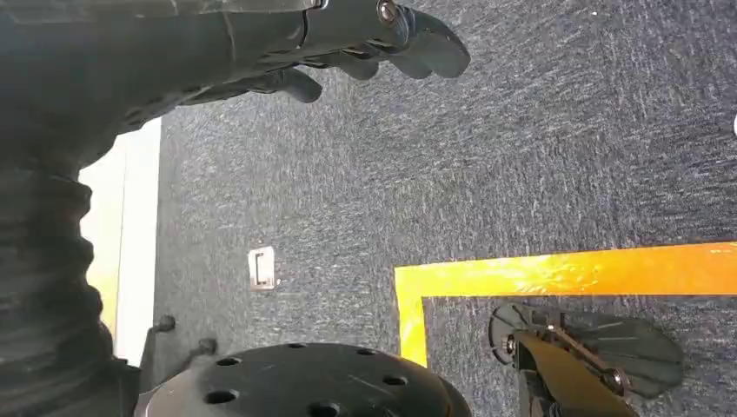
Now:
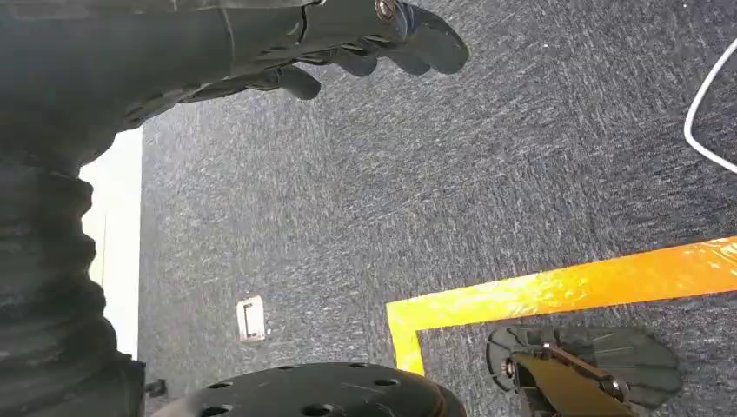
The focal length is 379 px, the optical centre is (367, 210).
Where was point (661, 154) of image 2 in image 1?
[704, 145]
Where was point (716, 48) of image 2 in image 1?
out of view
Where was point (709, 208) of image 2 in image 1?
out of view
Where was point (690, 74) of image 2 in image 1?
out of view
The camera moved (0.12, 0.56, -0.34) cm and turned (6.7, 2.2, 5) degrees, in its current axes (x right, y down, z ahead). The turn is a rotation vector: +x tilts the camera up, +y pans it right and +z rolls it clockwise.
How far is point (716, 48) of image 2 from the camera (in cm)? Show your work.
Same point in image 1: out of view, so can't triangulate
Estimated depth ≈ 19.9 cm
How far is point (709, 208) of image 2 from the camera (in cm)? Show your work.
Same point in image 1: out of view, so can't triangulate
Estimated depth ≈ 19.0 cm
